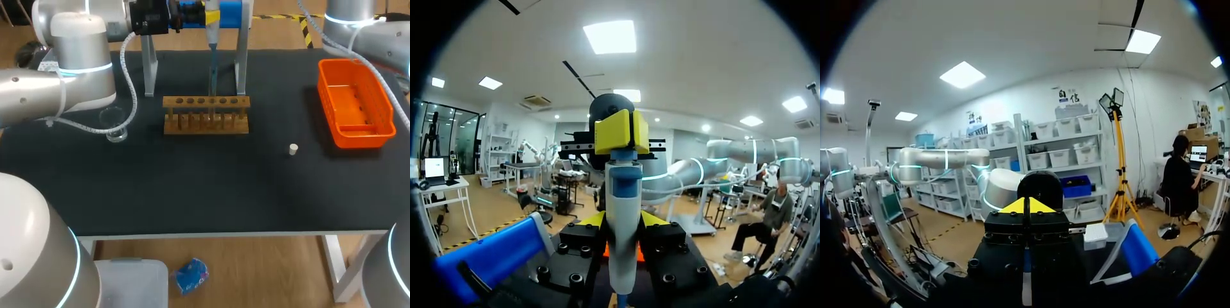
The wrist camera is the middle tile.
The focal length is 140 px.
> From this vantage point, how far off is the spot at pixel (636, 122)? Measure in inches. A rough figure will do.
About 3 inches.
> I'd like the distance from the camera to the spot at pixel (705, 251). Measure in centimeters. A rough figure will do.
Somewhere near 131 centimeters.
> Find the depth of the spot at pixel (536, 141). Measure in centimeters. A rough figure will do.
480 centimeters or so.
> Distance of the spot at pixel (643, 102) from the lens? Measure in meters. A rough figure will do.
It's roughly 3.31 meters from the lens.
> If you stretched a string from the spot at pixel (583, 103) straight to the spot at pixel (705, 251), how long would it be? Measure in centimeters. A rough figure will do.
Estimated: 441 centimeters.
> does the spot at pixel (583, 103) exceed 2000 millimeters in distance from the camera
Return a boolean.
True
